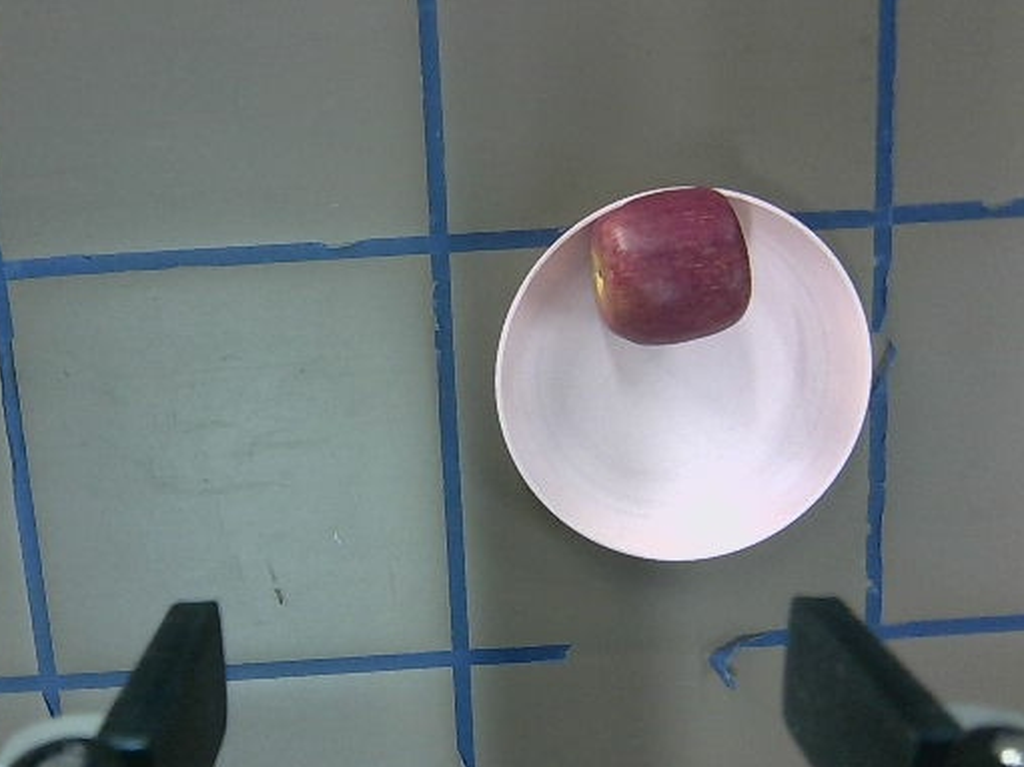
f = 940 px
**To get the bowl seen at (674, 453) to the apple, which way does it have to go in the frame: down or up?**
up

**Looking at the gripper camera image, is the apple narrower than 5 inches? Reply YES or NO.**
YES

